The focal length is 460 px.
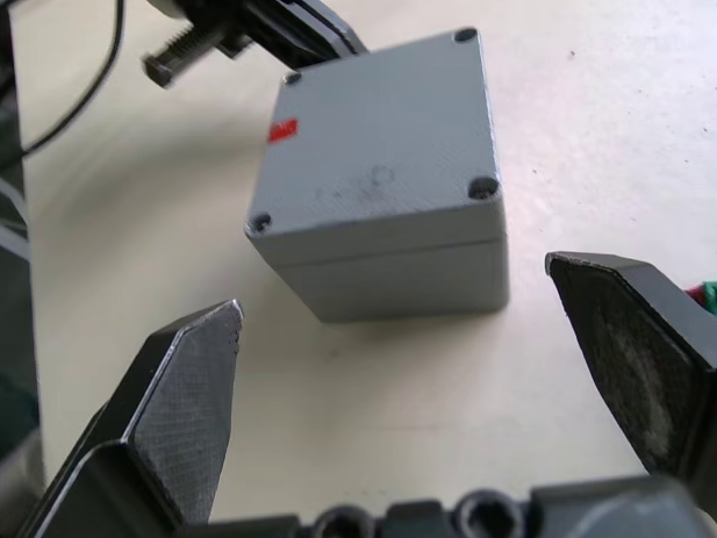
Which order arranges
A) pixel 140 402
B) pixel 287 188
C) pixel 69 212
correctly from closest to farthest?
pixel 140 402, pixel 287 188, pixel 69 212

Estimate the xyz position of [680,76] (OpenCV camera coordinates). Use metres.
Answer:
(0.134, -0.081, 0.187)

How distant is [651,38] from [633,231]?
106 mm

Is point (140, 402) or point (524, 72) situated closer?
point (140, 402)

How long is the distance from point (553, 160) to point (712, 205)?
5.6 cm

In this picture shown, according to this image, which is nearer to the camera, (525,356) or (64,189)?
(525,356)

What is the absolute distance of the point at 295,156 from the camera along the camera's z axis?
0.145 m

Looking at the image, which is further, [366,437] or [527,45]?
[527,45]

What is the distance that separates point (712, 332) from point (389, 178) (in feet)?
0.273

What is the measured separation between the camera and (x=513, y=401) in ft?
0.477

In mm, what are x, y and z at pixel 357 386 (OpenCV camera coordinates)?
(0, 42, 163)

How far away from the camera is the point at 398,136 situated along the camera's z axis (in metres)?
0.135

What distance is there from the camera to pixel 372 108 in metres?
0.146

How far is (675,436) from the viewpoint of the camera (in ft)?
0.216

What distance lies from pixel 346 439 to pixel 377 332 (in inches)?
1.55

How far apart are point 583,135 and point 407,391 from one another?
12.7 cm

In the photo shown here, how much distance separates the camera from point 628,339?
2.95 inches

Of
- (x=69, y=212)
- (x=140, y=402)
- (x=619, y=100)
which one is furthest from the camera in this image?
(x=69, y=212)

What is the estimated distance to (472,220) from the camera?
11.8cm

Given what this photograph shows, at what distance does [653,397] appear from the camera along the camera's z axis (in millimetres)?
70

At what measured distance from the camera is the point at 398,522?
0.053 meters

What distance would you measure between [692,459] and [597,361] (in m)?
0.025

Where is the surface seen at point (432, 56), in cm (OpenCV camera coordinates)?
(2.5, -7.1, 15.0)
